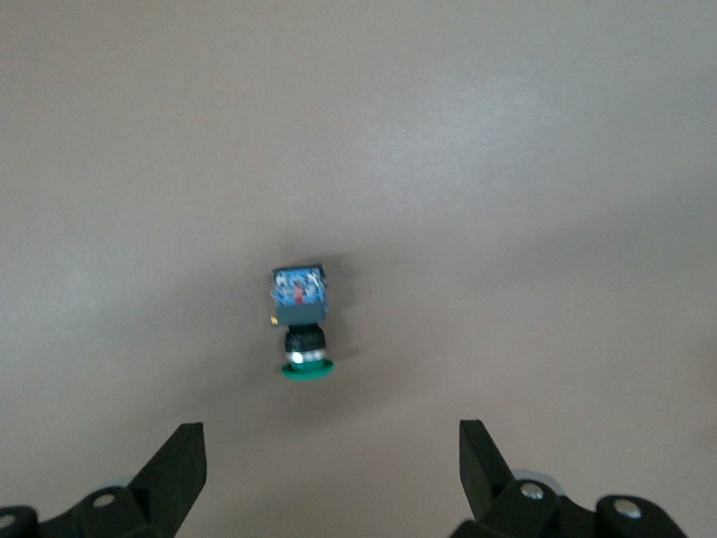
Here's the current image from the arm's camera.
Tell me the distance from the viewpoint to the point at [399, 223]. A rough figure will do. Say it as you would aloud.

Three hundred sixteen millimetres

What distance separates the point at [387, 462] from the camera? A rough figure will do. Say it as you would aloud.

Three hundred forty-three millimetres

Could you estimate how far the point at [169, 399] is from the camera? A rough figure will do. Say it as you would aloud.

Three hundred forty-three millimetres

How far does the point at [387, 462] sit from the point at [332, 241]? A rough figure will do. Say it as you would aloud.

One hundred eighty millimetres

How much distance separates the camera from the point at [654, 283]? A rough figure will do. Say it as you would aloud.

Three hundred fifteen millimetres

